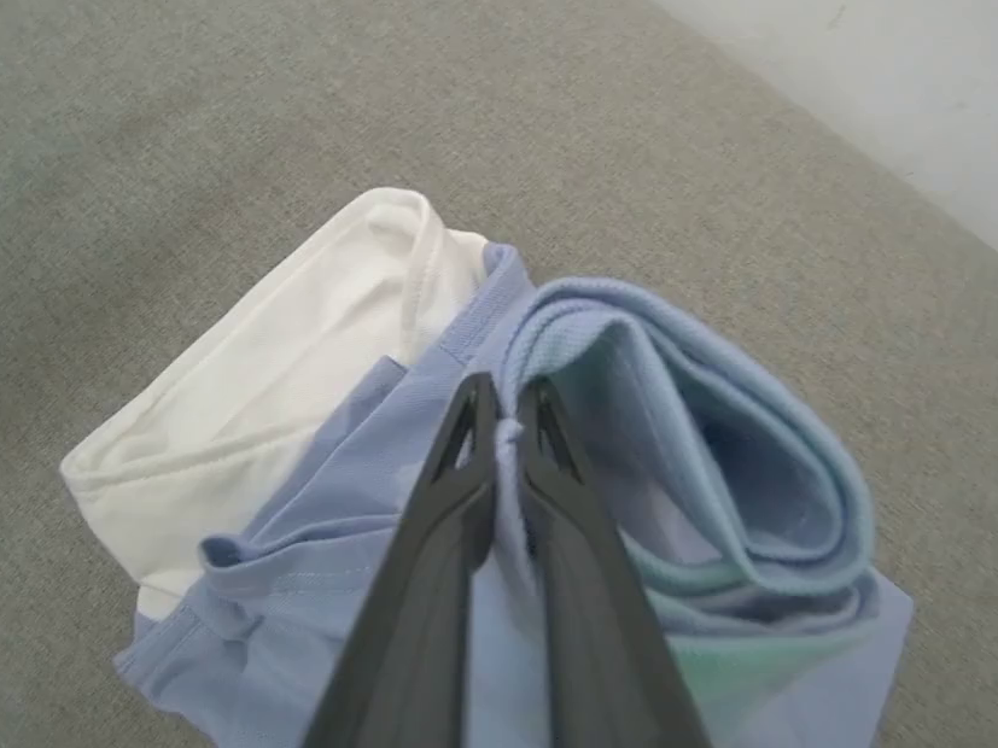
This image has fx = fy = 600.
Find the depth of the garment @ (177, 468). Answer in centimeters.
About 20.7 cm.
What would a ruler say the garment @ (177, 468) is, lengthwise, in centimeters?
It comes to about 16.9 cm.
